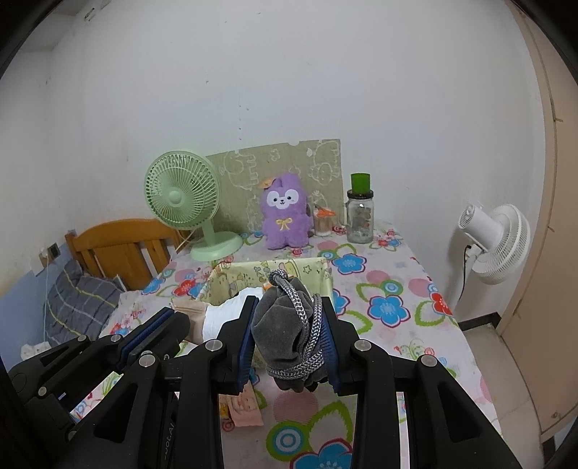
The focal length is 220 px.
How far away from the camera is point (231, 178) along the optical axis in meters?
0.70

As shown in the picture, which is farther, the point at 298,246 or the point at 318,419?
the point at 298,246

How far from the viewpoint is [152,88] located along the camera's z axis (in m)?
0.54

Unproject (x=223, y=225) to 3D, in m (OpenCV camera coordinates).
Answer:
(-0.233, -0.078, 0.780)

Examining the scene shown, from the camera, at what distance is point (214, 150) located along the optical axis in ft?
2.15

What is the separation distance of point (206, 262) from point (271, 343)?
1.890ft

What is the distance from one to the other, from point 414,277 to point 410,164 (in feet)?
1.32

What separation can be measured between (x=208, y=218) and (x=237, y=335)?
20.68 inches

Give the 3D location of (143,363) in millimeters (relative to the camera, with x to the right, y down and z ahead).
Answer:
(-53, 43, 61)

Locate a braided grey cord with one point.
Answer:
(315,331)

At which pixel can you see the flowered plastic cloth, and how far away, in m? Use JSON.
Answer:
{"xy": [390, 310], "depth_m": 0.366}

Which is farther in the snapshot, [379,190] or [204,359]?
[379,190]

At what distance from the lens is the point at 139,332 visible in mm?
100

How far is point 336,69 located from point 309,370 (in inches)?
28.91

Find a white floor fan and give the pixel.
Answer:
(494, 241)

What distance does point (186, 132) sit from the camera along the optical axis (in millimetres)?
626

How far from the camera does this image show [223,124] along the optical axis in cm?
61.3

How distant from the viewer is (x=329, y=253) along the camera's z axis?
579 millimetres

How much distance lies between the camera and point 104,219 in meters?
0.80

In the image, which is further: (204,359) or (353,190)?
(353,190)
